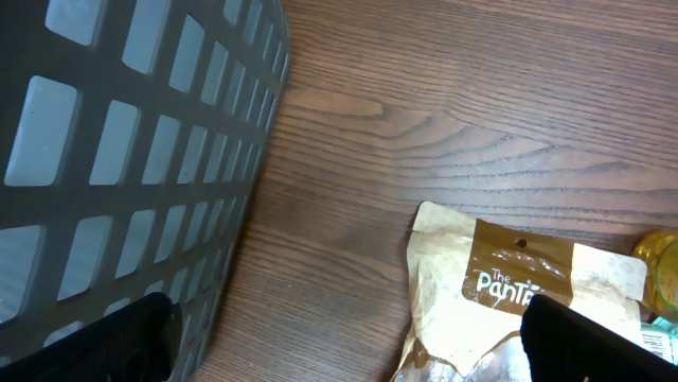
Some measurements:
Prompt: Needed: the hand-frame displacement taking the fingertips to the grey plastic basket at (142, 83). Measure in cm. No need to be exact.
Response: 7 cm to the left, 5 cm up, 6 cm forward

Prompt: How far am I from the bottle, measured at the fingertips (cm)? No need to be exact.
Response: 25 cm

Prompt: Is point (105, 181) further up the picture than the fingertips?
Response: yes

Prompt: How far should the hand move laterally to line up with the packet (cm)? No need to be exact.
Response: 10 cm to the right

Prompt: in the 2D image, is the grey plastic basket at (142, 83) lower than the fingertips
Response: no

